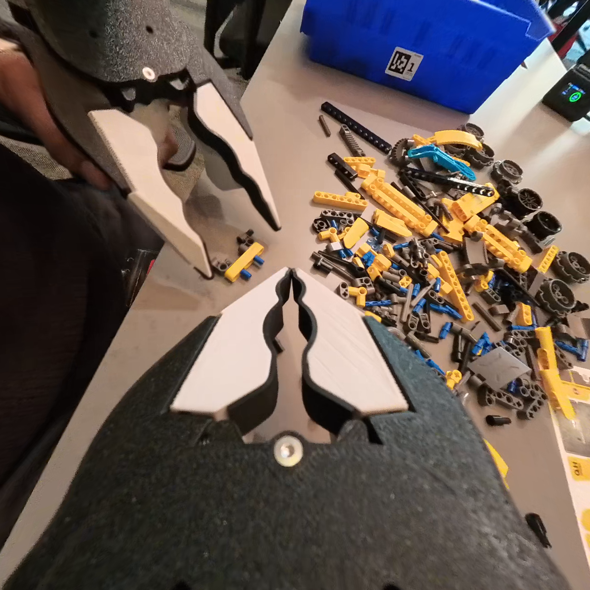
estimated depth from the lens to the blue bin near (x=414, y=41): 32 centimetres
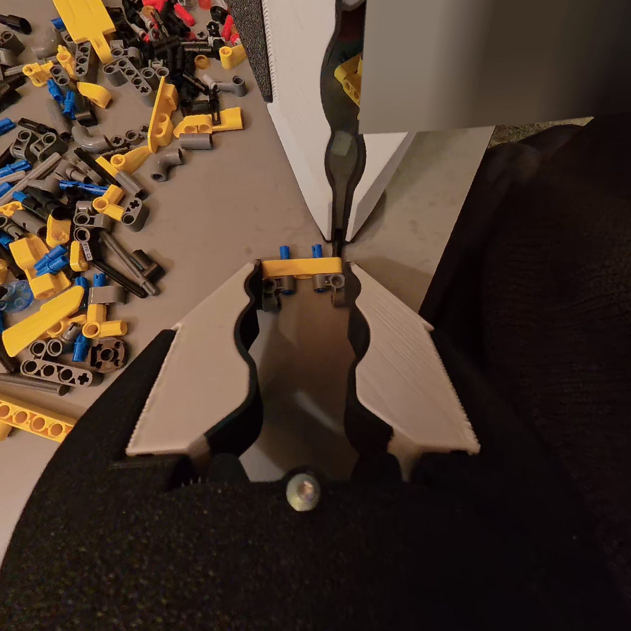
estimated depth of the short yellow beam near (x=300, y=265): 15 centimetres
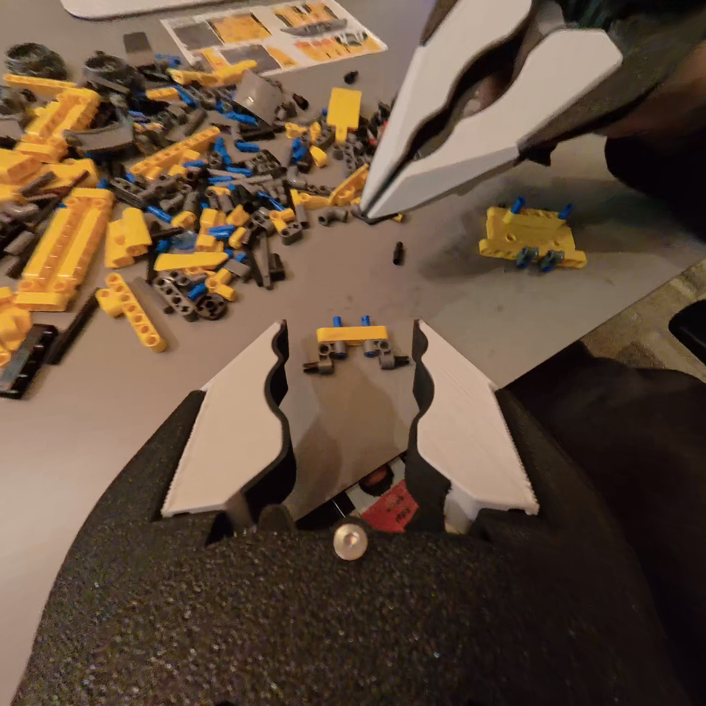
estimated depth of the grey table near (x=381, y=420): 15 centimetres
